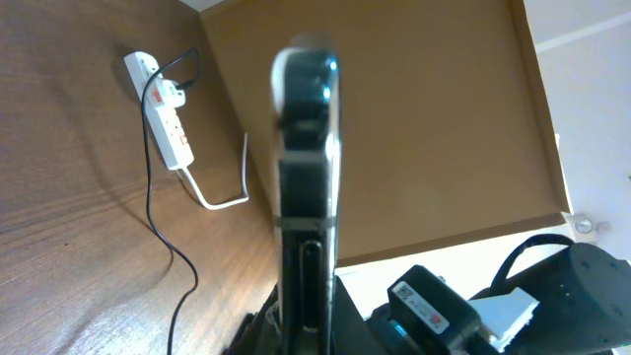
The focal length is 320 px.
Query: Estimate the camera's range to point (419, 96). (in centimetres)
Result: 85.0 centimetres.
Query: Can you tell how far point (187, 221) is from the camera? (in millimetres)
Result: 575 millimetres.
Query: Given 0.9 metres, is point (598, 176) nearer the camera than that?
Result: Nope.
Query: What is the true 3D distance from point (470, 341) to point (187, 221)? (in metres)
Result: 0.529 metres.
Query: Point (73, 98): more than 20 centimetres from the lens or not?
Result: Yep.
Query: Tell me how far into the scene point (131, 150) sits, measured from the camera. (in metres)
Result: 0.491 metres.
